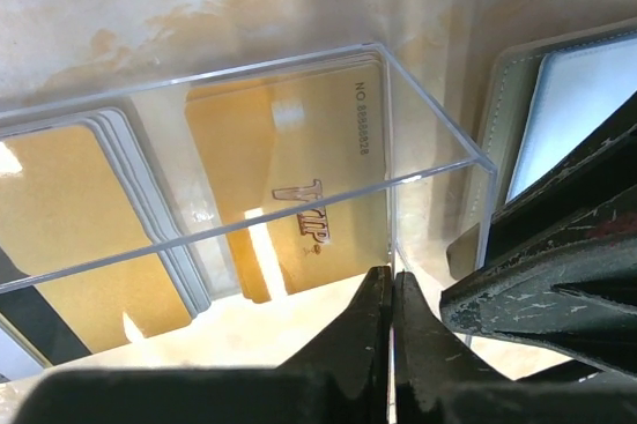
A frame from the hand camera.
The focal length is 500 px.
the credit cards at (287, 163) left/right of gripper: Left.
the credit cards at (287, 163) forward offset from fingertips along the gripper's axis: 2.9 centimetres.
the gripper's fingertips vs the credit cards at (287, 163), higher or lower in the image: Lower.
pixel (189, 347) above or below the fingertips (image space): Below.
